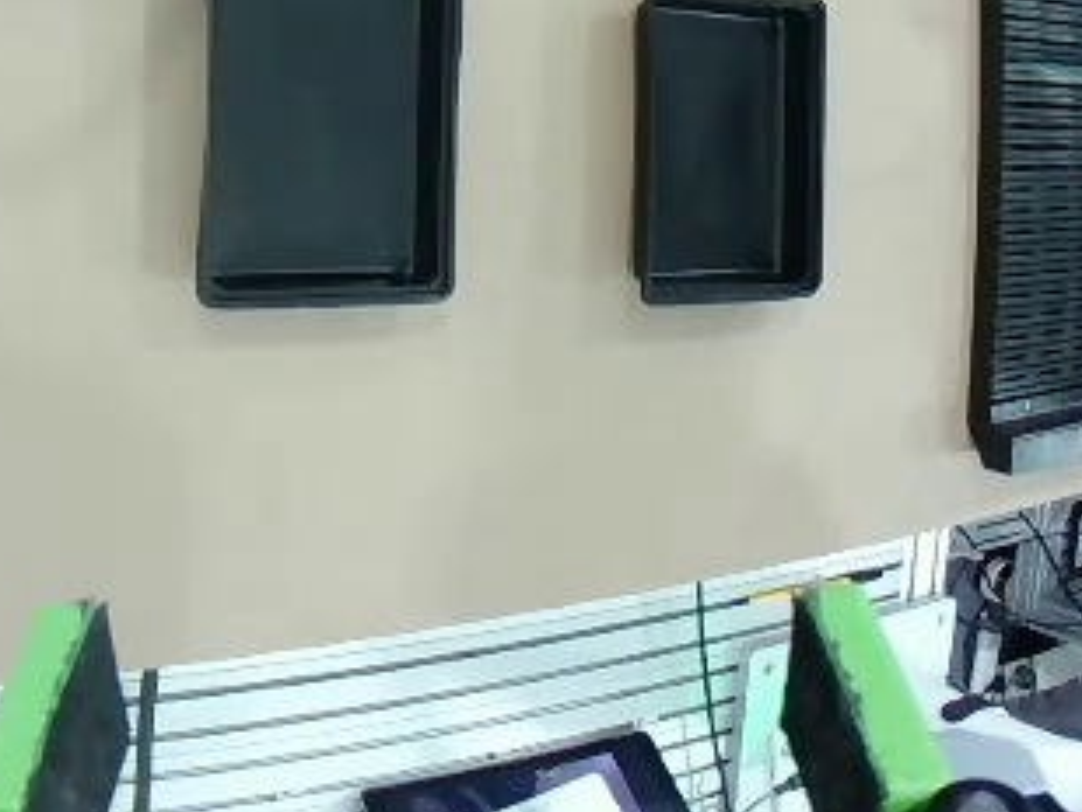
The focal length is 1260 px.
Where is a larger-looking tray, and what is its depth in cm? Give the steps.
Location: (337, 110)
Endpoints: (208, 114), (453, 121)
Apparent size = sqrt((453 - 208)**2 + (121 - 114)**2) = 245 px
Actual size ~ 12.9 cm
Depth = focal length * actual size / apparent size = 1260 * 12.9 / 245 = 66.3 cm
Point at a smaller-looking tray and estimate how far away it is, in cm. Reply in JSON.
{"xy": [733, 134], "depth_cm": 77.1}
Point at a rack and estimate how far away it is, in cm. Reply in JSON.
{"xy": [1066, 134], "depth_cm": 88.7}
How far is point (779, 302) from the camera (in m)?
0.80
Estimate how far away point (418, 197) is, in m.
0.68
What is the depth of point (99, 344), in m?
0.62
